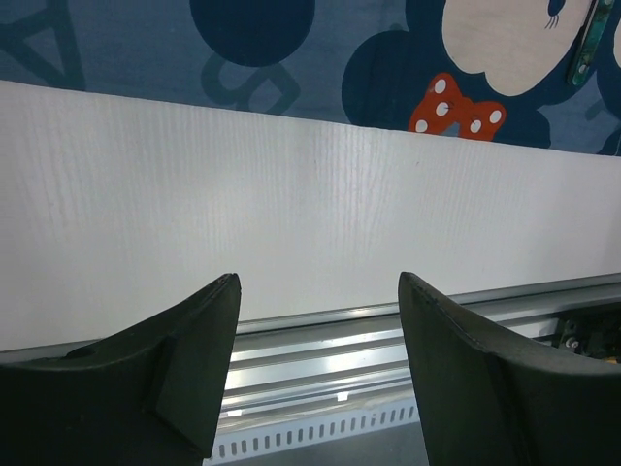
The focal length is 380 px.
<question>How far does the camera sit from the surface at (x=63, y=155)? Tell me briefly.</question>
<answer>Looks like 22.9 cm.</answer>
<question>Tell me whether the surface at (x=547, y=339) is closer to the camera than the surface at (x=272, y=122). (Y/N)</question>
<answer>N</answer>
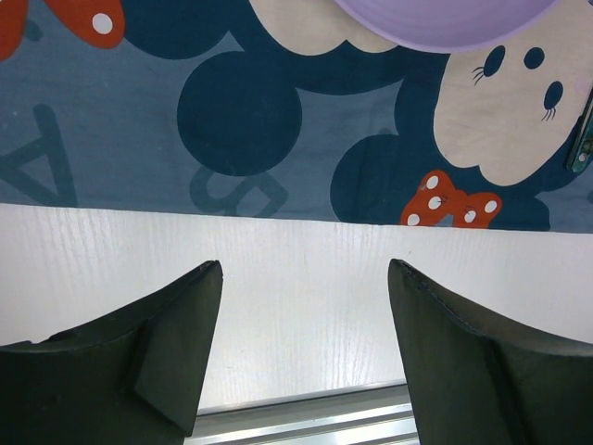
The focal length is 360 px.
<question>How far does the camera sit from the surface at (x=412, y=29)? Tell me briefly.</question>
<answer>Looks like 20.5 cm.</answer>
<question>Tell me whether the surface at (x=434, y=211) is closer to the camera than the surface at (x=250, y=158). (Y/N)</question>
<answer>N</answer>
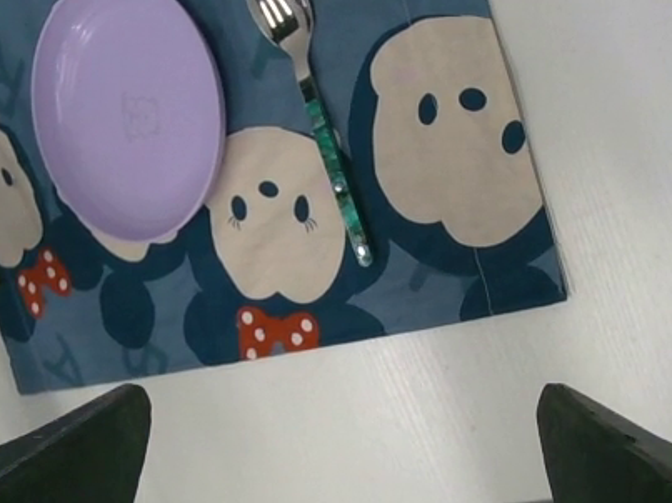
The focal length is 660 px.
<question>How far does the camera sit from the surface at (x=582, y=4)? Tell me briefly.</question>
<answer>Looks like 35.7 cm.</answer>
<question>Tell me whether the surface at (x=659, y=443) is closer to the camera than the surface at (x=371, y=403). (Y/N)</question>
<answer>Y</answer>
